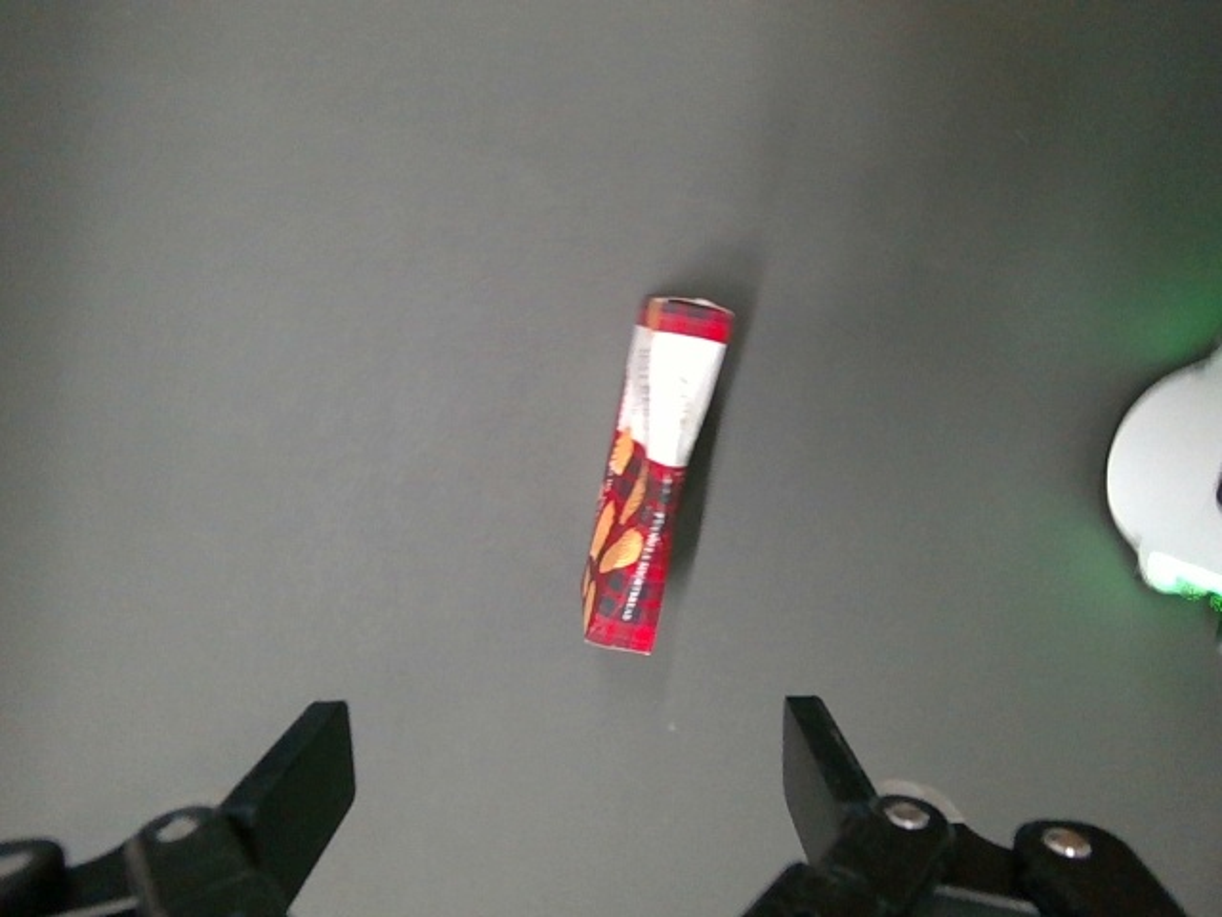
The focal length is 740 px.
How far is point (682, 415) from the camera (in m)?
0.413
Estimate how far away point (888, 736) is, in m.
0.587
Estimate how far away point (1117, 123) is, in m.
0.497
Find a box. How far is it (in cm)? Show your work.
Location: (653, 480)
Edges: (604, 647), (690, 299)
Apparent size = sqrt((690 - 604)^2 + (647 - 299)^2) = 358 px
Real size: about 21.3 cm
Distance from the camera = focal length * real size / apparent size = 740 * 21.3 / 358 = 44.0 cm
